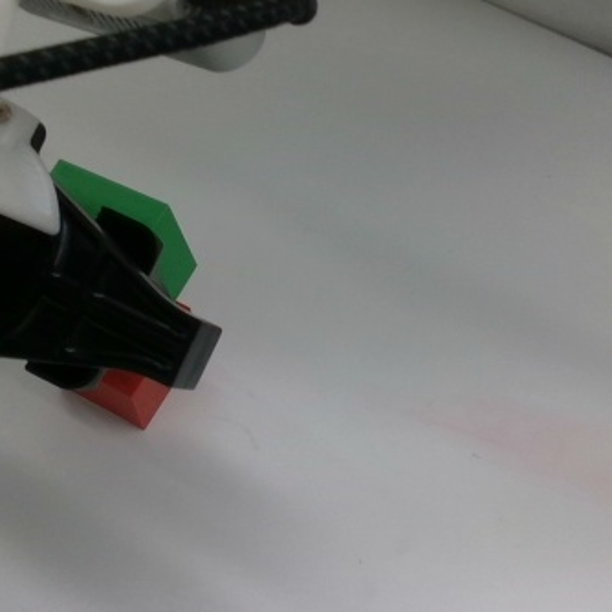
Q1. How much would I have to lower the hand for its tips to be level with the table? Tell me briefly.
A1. The tips are 28.9 centimeters up.

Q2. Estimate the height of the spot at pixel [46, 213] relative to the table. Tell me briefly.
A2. Its height is 21.1 centimeters.

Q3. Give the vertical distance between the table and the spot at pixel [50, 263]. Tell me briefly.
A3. Its height is 19.6 centimeters.

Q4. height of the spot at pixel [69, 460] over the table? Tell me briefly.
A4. Its height is 0.0 centimeters.

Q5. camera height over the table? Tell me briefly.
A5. It's 40.9 centimeters up.

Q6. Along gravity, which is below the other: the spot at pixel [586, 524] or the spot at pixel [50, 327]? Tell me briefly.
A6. It's the spot at pixel [586, 524].

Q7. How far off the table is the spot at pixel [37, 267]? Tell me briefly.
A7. Its height is 19.8 centimeters.

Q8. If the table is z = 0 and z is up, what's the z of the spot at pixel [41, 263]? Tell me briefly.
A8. Its height is 19.8 centimeters.

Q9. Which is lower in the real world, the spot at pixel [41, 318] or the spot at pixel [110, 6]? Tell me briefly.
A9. It's the spot at pixel [41, 318].

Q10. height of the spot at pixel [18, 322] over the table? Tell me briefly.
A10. Its height is 18.5 centimeters.

